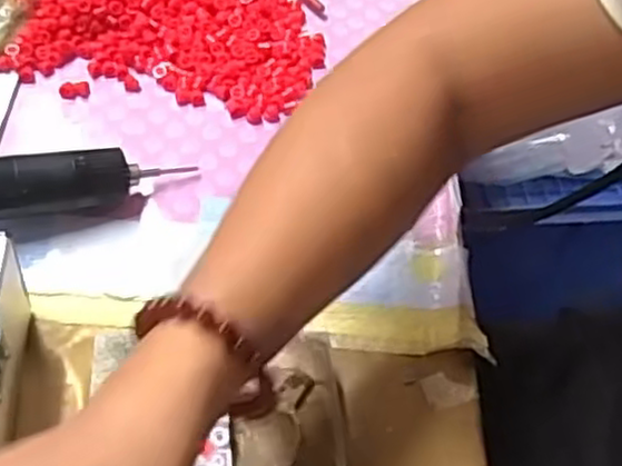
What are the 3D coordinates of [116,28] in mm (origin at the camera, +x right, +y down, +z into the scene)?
(-136, -142, 527)

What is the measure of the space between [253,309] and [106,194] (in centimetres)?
20.7

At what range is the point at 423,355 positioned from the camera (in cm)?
43.4

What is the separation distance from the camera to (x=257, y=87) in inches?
20.14

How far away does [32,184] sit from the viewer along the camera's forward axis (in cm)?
42.0

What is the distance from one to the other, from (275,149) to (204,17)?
25.4 centimetres

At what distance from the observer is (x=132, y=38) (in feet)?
1.724

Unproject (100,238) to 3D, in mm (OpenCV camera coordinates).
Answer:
(-123, 3, 454)

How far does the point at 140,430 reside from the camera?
0.764 feet

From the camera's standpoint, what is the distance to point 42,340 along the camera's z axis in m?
0.410

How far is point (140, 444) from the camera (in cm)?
23.0

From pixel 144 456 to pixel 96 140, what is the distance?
30.1cm

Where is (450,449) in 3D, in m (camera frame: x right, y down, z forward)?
(0.064, 0.102, 0.410)

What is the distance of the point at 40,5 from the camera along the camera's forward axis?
521 mm

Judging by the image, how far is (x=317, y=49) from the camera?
541 mm

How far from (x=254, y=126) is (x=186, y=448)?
0.969ft
